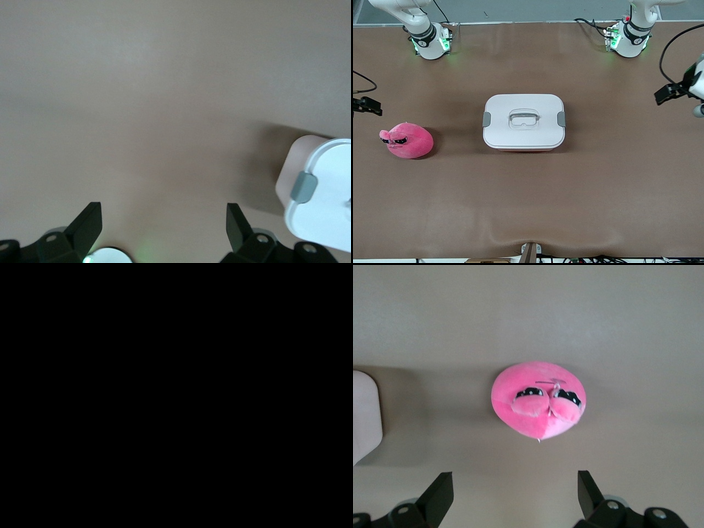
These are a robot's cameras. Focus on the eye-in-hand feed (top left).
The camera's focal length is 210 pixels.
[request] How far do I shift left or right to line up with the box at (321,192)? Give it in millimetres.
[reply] The arm's lateral step to align the jaws with the box at (321,192) is 303 millimeters right.
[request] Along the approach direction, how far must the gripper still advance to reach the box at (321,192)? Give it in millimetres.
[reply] Depth-wise, along the approach, the box at (321,192) lies in front of the fingers by 259 millimeters.
